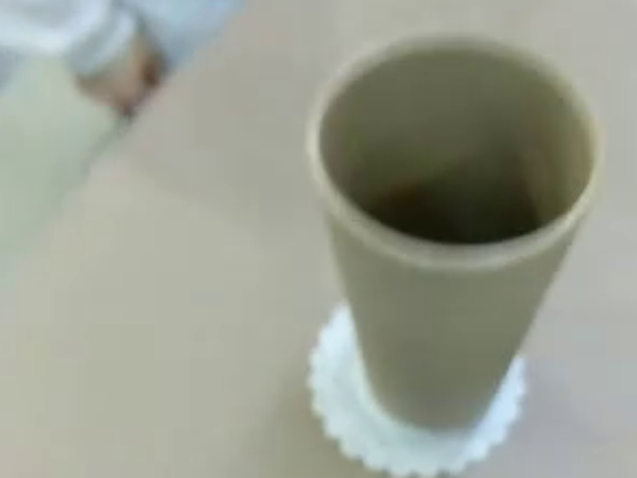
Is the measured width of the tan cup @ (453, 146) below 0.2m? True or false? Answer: true
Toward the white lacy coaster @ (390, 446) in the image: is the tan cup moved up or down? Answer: down
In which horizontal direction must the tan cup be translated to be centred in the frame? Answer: left
